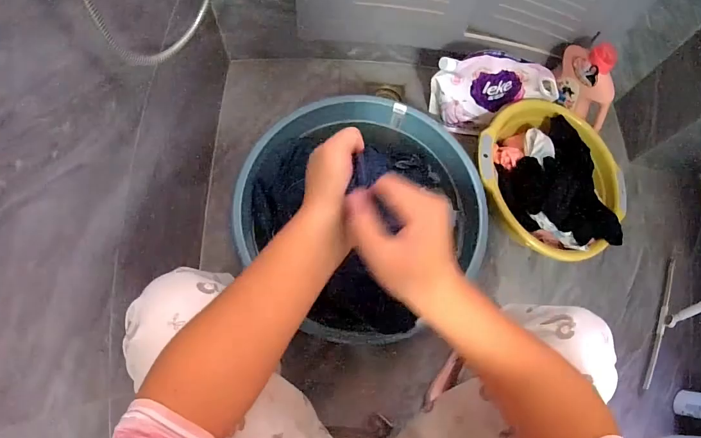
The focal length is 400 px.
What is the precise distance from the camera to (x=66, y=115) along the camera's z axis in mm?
326

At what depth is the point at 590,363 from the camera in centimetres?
33.7

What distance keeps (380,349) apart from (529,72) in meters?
0.687

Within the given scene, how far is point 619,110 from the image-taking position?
104.0 cm

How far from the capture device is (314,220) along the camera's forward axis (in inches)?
12.65

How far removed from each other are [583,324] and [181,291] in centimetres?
42.4

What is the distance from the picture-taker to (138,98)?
494 millimetres

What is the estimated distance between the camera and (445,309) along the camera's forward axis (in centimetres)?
29.5

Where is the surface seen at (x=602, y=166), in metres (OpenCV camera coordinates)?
(0.603, -0.142, 0.808)

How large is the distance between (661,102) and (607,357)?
1172 mm

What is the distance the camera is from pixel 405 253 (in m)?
0.288

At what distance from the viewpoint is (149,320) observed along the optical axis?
0.335 meters

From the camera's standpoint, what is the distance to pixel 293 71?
3.094 feet

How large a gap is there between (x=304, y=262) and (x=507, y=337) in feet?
0.591

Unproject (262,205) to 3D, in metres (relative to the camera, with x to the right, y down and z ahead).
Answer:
(-0.165, -0.026, 0.730)

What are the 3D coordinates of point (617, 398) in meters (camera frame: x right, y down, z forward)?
(0.766, 0.471, 0.839)

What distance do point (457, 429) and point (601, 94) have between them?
0.794 meters

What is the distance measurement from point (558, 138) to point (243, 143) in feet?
2.415
